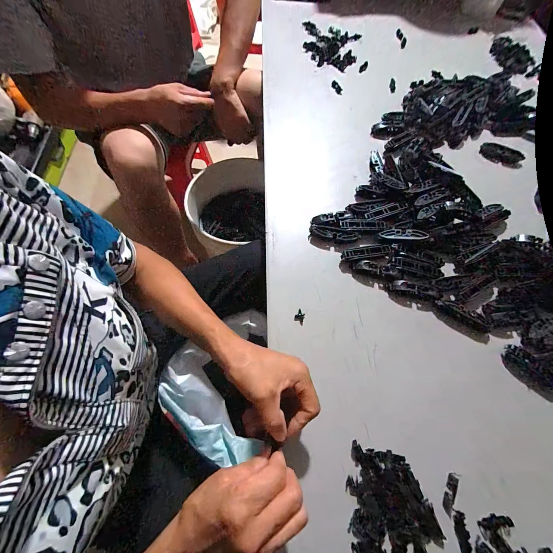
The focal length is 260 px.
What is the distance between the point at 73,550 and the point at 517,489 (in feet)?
1.458

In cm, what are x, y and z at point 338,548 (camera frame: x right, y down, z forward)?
(6.6, 28.9, 27.8)

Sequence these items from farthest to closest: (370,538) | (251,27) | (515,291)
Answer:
(251,27), (515,291), (370,538)

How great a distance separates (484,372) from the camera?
359mm

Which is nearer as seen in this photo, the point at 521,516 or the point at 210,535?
the point at 210,535

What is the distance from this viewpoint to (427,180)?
454 millimetres

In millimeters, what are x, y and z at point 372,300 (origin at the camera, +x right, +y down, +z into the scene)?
(145, 37, 396)

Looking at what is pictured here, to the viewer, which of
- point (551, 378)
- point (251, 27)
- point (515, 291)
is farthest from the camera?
point (251, 27)

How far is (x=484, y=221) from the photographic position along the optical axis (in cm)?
43.1

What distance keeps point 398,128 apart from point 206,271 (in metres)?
0.486

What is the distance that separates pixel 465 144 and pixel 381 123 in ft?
0.602

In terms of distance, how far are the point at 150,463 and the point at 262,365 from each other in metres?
0.279

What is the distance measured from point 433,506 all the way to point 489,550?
6.6cm

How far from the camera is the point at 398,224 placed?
42.8 cm

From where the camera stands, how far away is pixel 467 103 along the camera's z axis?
553 mm

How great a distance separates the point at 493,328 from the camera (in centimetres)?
37.7

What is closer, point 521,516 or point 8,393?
point 8,393

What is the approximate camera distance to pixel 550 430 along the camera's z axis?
1.097 ft

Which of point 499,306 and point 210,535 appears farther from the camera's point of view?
point 499,306

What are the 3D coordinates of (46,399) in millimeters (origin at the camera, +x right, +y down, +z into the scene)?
(-156, 84, 178)

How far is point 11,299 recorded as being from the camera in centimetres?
15.8

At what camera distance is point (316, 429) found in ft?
1.068
